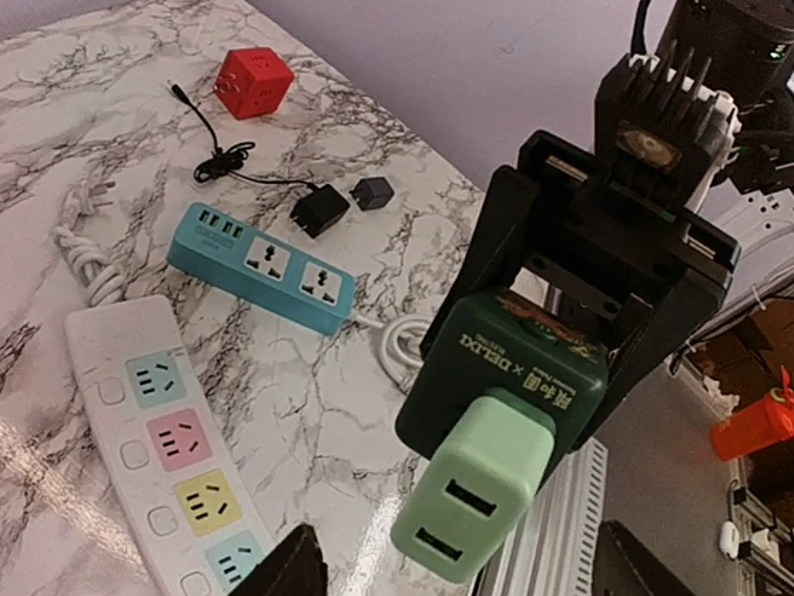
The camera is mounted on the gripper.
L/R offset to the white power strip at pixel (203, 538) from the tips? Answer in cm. 14.7 cm to the left.
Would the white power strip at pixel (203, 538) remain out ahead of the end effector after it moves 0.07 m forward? Yes.
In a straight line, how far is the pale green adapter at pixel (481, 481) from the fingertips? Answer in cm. Approx. 1.7 cm.
